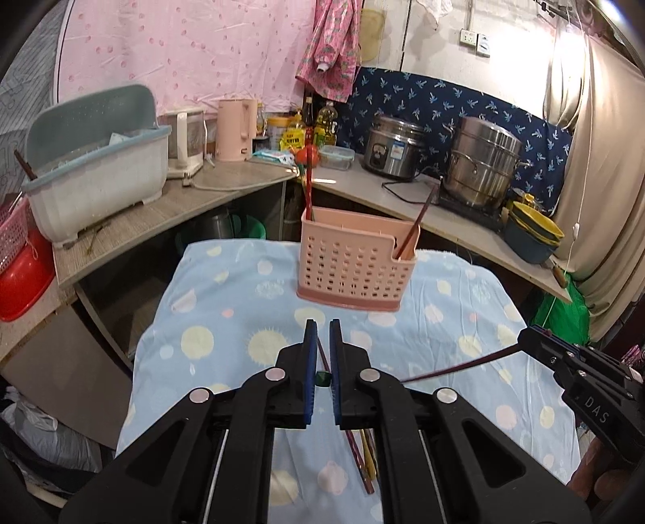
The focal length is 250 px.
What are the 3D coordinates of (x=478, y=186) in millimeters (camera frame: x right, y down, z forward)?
(547, -268, 723)

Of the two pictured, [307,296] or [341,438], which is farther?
[307,296]

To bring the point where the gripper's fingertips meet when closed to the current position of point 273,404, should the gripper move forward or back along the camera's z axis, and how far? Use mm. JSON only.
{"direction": "back", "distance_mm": 65}

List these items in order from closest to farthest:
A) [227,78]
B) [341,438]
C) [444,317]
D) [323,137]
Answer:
[341,438] → [444,317] → [227,78] → [323,137]

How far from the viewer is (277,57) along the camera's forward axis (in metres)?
0.891

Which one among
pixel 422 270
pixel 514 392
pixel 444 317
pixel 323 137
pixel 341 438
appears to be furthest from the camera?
pixel 323 137

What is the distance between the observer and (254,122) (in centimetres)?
75.8

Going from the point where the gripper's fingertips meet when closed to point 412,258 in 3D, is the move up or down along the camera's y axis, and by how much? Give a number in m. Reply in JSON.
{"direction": "up", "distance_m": 0.040}

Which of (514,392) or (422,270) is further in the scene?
(422,270)

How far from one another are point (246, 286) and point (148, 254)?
60.9 centimetres

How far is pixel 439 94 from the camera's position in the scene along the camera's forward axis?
0.895 m

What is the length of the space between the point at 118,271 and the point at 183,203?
1.424ft

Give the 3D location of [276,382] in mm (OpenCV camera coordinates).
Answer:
(-15, 38, 71)

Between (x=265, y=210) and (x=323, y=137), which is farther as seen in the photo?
(x=323, y=137)

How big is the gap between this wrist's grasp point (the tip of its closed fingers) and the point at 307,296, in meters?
0.301

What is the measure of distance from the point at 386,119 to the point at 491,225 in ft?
1.936

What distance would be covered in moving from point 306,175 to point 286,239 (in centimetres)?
75.3

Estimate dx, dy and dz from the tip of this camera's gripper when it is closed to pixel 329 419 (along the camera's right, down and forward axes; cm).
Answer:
(0.8, 16.0, 13.2)

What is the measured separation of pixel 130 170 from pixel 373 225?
536 millimetres

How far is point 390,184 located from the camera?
94.8 centimetres

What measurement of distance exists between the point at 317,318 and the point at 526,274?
662 mm

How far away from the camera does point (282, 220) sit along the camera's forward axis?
971 millimetres

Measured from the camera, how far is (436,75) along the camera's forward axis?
3.042 feet

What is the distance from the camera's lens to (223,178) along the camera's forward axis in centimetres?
68.5

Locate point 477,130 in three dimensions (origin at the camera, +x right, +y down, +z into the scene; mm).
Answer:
(525, -449, 639)

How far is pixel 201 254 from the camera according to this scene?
46.0cm

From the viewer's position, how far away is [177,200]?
54.0 cm
